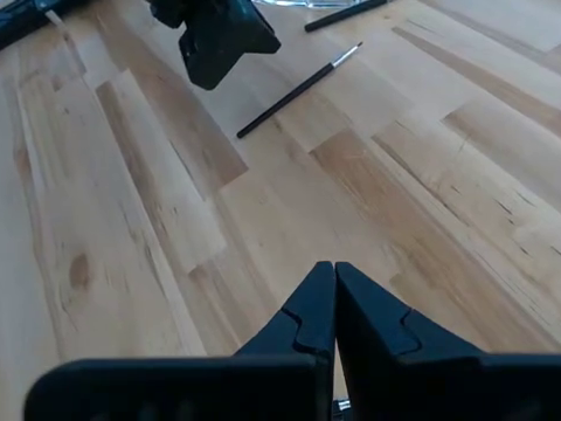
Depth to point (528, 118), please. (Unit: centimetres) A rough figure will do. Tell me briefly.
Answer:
The camera is separated from point (528, 118) by 25 centimetres.
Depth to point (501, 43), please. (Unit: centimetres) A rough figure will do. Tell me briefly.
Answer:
The camera is separated from point (501, 43) by 29 centimetres.
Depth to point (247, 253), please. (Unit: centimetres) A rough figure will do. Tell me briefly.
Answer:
The camera is separated from point (247, 253) by 26 centimetres.
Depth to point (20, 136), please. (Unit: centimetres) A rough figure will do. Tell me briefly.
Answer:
The camera is separated from point (20, 136) by 42 centimetres.
